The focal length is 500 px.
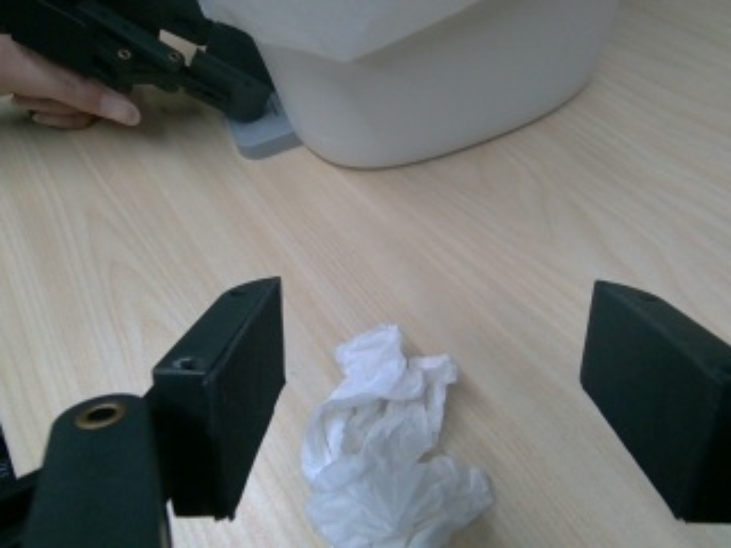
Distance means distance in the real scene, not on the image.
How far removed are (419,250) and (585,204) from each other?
8.1 centimetres

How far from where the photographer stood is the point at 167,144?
0.290 metres

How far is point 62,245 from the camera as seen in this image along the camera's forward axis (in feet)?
0.851

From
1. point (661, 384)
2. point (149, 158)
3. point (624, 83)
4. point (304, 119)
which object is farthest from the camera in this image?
point (149, 158)

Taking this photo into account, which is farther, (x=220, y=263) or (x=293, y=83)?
(x=220, y=263)

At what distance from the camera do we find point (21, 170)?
29.6 centimetres

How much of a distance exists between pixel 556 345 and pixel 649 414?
11.8 centimetres

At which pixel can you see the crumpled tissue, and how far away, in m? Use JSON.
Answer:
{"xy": [387, 450], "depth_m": 0.162}

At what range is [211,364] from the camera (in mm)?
70

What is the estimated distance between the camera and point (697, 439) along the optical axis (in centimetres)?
6.7

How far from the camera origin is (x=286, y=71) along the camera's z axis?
21.2 cm

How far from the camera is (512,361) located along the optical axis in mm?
192

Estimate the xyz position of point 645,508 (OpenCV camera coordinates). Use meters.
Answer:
(0.092, 0.077, 0.159)

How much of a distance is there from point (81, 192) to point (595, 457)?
282 millimetres

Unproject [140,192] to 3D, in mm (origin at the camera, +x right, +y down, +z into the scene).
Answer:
(-121, -44, 272)

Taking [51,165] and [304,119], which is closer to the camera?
[304,119]

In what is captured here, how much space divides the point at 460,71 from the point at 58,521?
20.8 cm

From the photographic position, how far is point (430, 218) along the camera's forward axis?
23.5 cm
